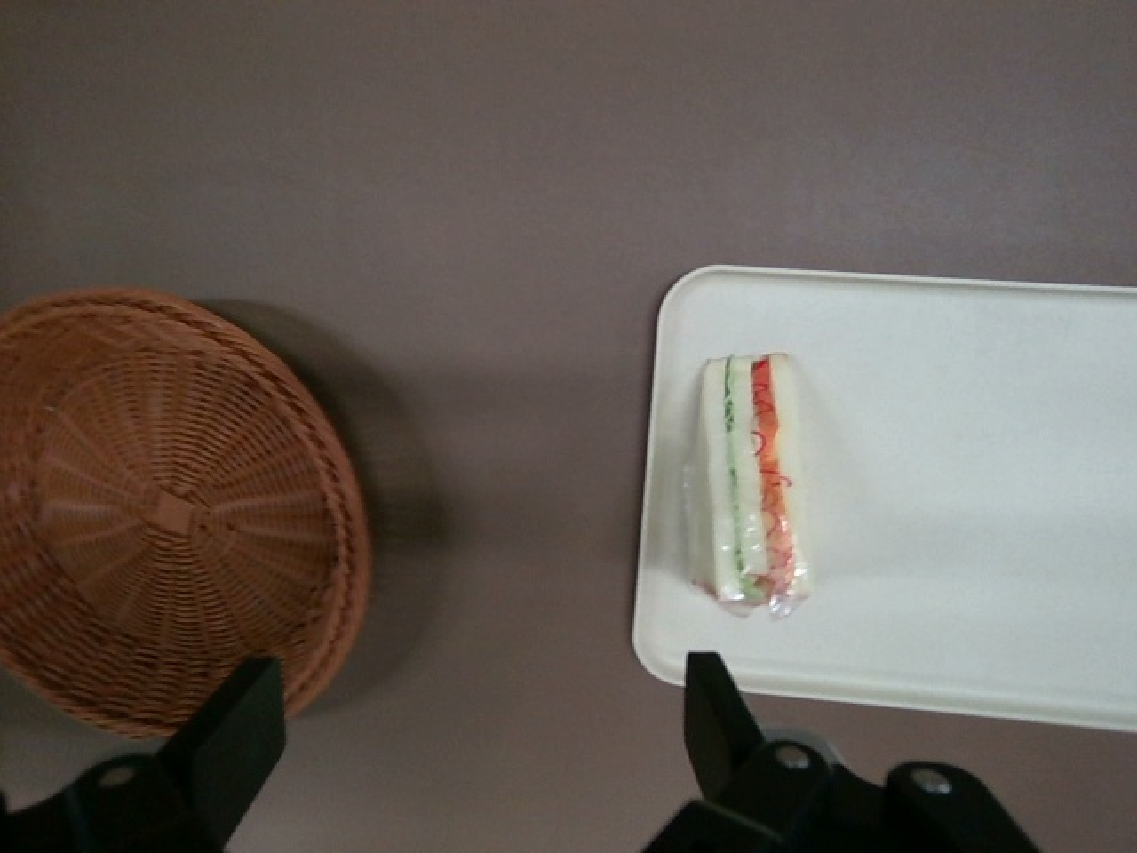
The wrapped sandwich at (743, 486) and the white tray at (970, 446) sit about 144 millimetres from each other.
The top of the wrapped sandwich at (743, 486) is 64 millimetres above the work surface.
